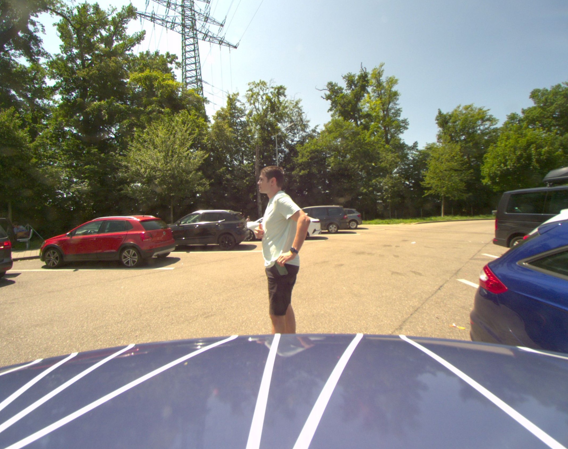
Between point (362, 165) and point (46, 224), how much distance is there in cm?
2864

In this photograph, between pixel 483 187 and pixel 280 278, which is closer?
pixel 280 278

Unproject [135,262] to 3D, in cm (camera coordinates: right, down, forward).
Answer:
(-414, 105, 672)

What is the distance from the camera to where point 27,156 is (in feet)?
37.5

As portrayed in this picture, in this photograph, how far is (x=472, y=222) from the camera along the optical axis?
2179 cm

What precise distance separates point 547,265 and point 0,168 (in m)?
17.5

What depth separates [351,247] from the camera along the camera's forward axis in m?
10.2

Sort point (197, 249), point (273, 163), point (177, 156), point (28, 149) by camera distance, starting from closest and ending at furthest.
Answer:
1. point (197, 249)
2. point (28, 149)
3. point (177, 156)
4. point (273, 163)

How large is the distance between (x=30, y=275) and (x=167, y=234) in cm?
376

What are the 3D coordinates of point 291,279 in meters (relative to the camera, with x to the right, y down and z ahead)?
(0.06, 0.45, 2.00)

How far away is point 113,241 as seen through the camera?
6.77 m

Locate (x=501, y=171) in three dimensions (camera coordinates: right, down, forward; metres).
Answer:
(22.18, -5.41, 25.17)

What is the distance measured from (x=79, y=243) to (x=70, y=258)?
511mm

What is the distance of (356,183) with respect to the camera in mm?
26768

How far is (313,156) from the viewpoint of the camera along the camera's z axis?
2651 centimetres

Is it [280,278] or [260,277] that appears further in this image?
[260,277]

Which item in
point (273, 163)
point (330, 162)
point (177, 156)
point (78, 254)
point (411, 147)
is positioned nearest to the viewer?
point (78, 254)

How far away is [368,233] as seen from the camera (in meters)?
15.6

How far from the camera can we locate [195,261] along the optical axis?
26.6ft

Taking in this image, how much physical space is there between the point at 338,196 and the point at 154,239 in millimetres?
24614

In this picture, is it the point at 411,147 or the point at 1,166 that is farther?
the point at 411,147

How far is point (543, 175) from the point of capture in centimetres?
2338

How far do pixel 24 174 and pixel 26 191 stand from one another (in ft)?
2.89
